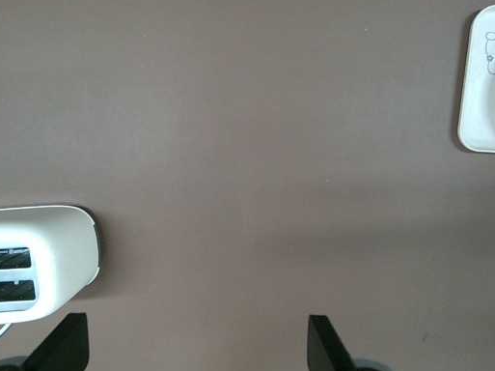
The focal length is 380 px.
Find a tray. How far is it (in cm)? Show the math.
Location: (488, 85)
Edge pixels: (492, 6), (492, 152)
Size in pixels = 152 - 6 = 146 px
Actual size: about 22.2 cm
Distance from the camera = focal length * actual size / size in pixels = 380 * 22.2 / 146 = 57.8 cm
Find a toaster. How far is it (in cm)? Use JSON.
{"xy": [6, 270], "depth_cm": 46.4}
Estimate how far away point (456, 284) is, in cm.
61.7
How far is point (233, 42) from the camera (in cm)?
58.0
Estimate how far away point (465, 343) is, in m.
0.627
